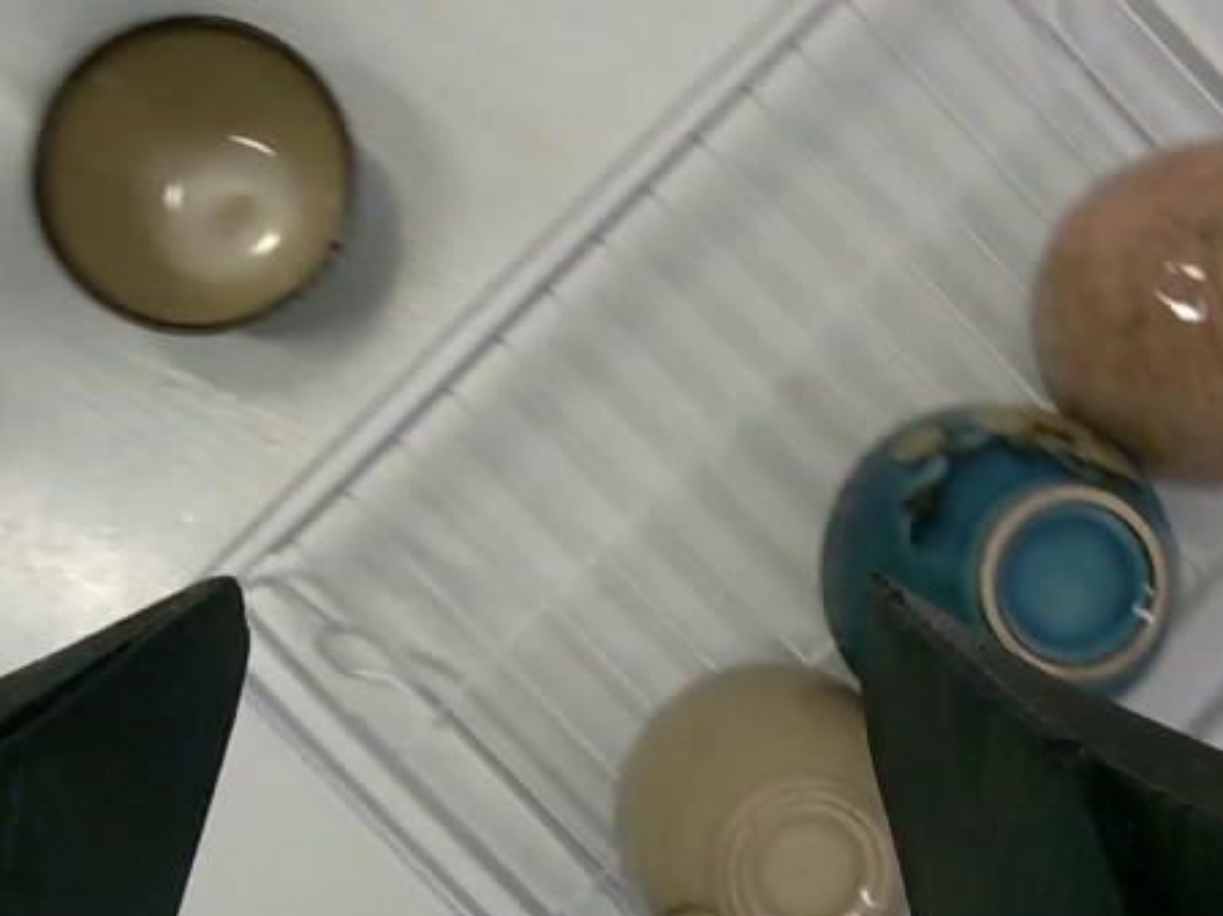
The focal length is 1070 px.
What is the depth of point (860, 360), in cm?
44.2
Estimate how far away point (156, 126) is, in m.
0.40
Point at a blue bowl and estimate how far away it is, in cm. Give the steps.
Position in the image: (1001, 512)
Edges: (827, 530), (1176, 561)
Apparent span = √((1176 - 827)² + (561 - 530)²) = 350 px
Physical span ≈ 11.0 cm
Depth = focal length · physical span / apparent span = 1070 · 11.0 / 350 = 33.6 cm
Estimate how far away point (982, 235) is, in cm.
44.6
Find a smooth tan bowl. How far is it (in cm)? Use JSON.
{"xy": [754, 830], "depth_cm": 33.2}
